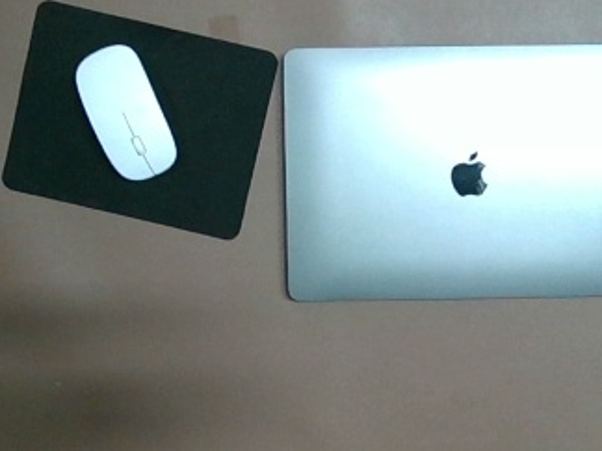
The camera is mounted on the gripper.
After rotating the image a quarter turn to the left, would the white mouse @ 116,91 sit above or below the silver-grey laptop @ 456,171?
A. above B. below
B.
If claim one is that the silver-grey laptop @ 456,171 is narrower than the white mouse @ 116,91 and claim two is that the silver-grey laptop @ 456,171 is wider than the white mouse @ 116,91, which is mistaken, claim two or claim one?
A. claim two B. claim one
B.
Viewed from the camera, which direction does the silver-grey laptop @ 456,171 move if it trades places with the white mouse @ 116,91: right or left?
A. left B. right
A.
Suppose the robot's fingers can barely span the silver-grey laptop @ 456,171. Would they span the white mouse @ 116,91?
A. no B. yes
B.
